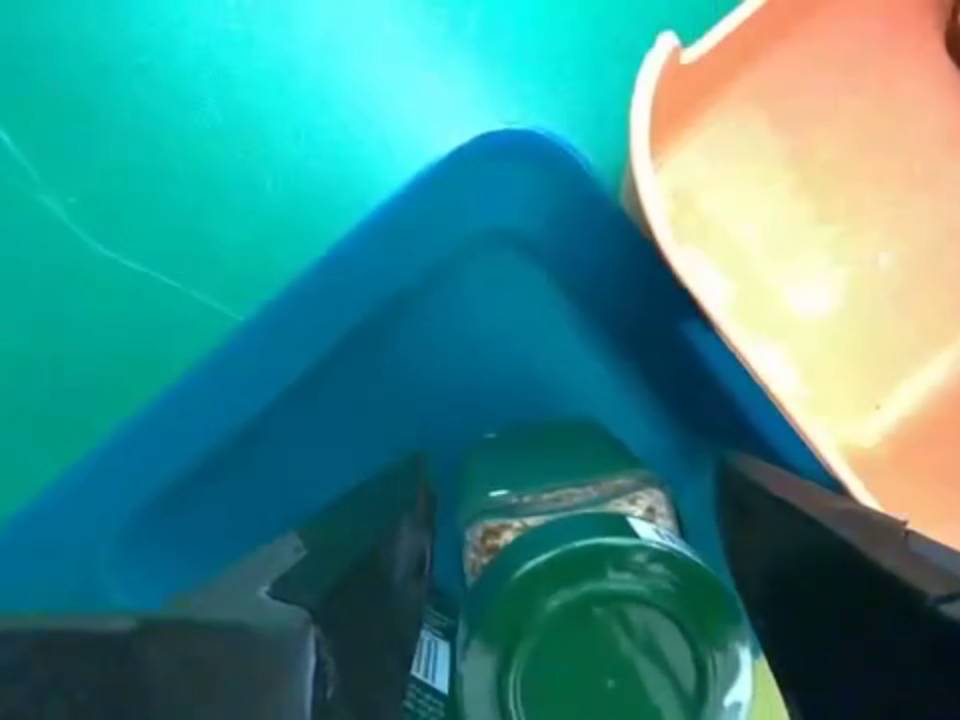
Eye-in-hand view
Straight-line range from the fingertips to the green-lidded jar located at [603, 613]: 2 centimeters.
